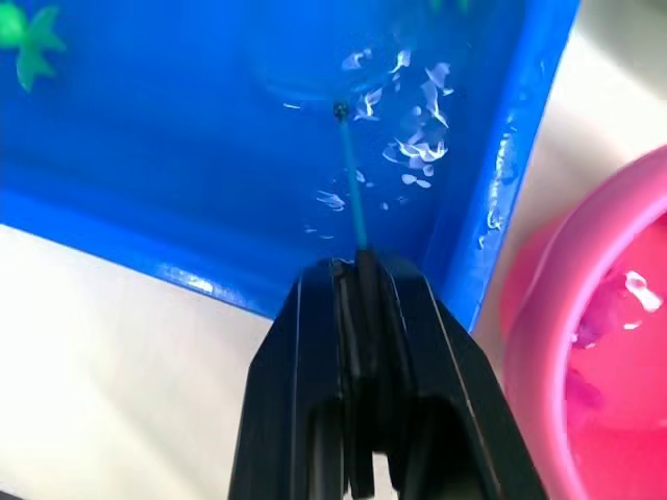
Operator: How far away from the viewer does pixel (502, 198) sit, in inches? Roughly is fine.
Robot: The depth is 4 inches.
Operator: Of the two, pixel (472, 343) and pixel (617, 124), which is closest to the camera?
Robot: It looks like pixel (472, 343) is nearer.
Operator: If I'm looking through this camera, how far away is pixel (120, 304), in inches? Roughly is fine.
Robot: About 8 inches.
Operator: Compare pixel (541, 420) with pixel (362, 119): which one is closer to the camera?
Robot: Pixel (541, 420) is in front.
